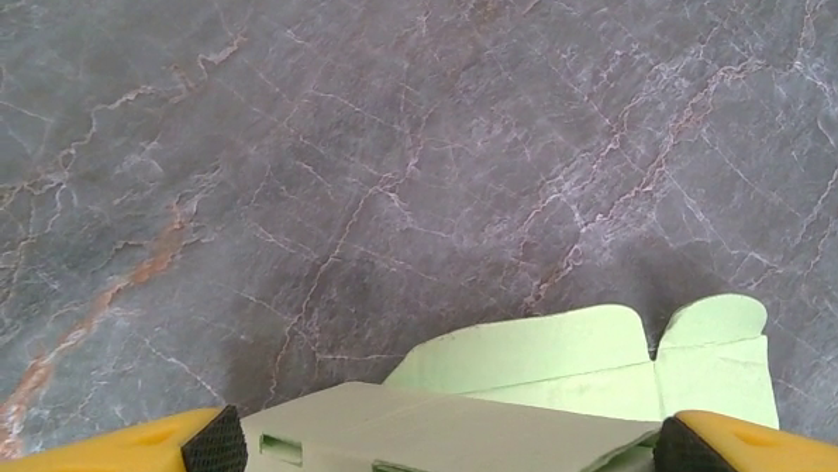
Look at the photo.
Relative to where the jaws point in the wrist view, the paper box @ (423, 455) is 0.6 cm down.
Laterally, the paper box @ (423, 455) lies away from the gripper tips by 0.5 cm to the left.
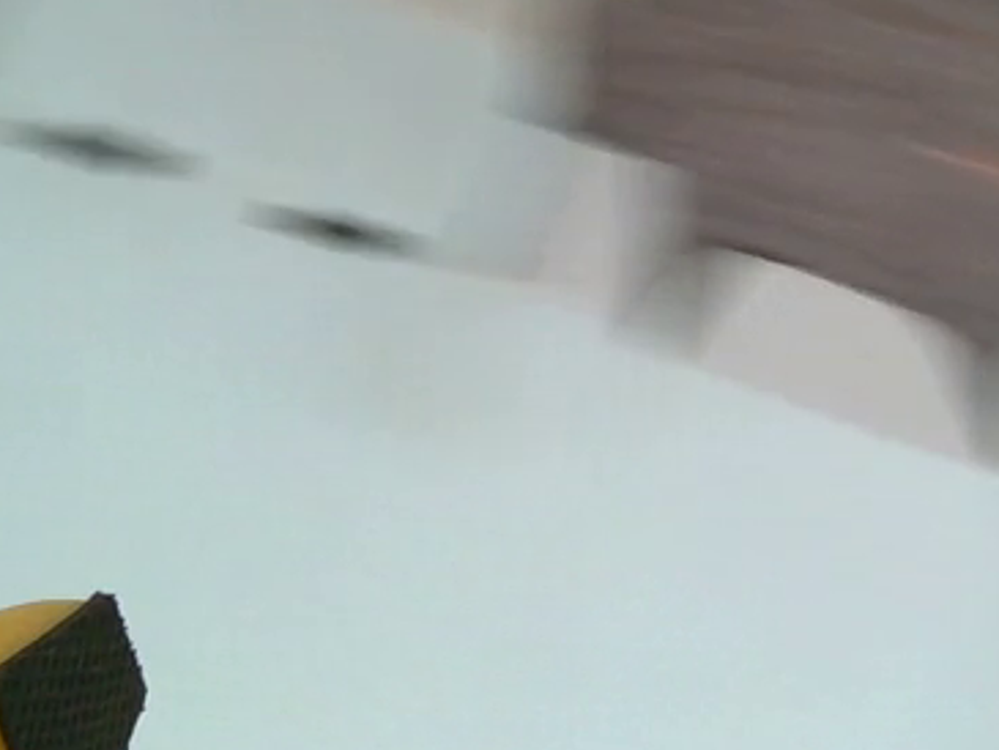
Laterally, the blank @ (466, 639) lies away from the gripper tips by 4.1 cm to the left.
